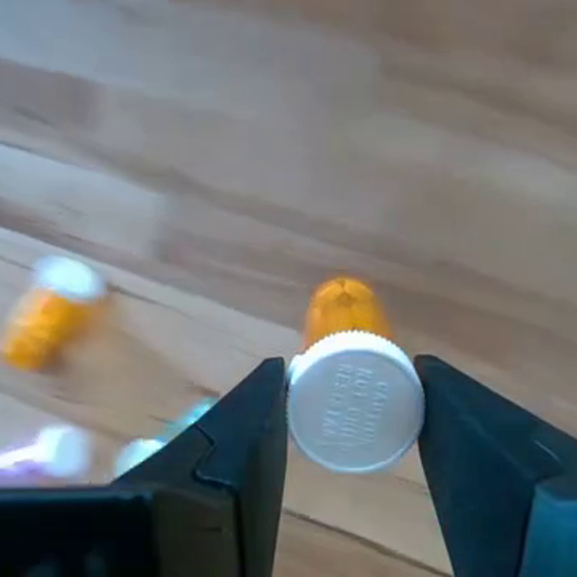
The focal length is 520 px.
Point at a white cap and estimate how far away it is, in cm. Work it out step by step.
Location: (355, 407)
Edges: (355, 332), (355, 472)
Apparent size = 472 - 332 = 140 px
True size ~ 2.7 cm
Depth = focal length * true size / apparent size = 520 * 2.7 / 140 = 10.0 cm
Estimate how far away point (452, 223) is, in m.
0.224
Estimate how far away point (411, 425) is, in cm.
9.7
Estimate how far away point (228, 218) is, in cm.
25.3
